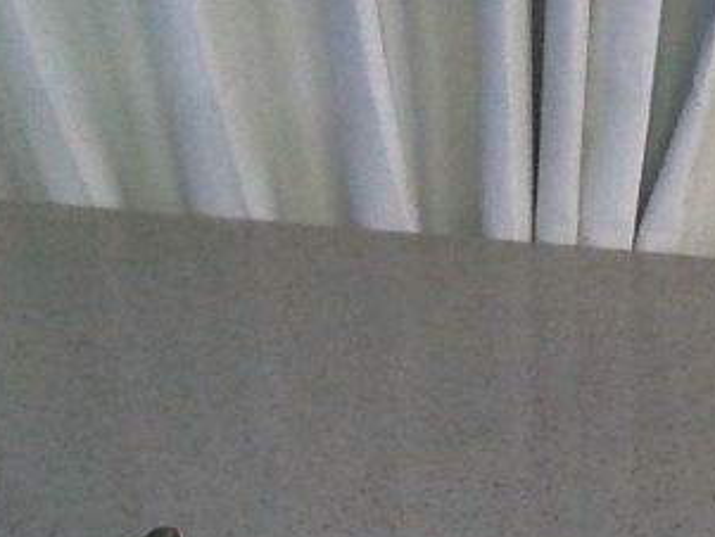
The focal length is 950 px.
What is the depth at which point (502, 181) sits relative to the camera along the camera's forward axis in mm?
670

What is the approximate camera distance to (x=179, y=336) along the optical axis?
0.62m

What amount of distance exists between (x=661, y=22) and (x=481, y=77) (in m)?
0.13

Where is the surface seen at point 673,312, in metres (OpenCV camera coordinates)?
(0.198, 0.027, 0.575)

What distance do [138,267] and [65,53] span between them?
184 millimetres

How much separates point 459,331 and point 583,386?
0.10 m

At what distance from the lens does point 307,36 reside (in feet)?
2.27

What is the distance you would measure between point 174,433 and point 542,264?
0.28 meters

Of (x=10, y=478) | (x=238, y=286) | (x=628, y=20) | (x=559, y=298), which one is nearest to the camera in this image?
(x=10, y=478)

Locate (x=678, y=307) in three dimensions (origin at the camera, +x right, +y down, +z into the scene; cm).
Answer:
(20.3, 2.4, 58.0)

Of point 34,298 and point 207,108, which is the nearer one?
point 34,298

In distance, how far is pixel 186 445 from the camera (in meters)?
0.51

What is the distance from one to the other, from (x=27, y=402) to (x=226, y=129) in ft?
0.87

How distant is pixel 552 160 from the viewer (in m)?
0.64

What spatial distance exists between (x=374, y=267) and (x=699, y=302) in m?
0.23

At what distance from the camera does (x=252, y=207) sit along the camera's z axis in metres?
0.78

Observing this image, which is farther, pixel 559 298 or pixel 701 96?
pixel 559 298

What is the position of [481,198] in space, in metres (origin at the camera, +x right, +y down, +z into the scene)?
(0.091, -0.051, 0.698)

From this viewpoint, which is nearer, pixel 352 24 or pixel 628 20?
pixel 628 20

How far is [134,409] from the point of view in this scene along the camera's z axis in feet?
1.80

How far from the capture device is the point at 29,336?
0.64 metres

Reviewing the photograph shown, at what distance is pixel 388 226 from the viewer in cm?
73.3

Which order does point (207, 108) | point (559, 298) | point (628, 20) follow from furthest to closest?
point (207, 108), point (559, 298), point (628, 20)
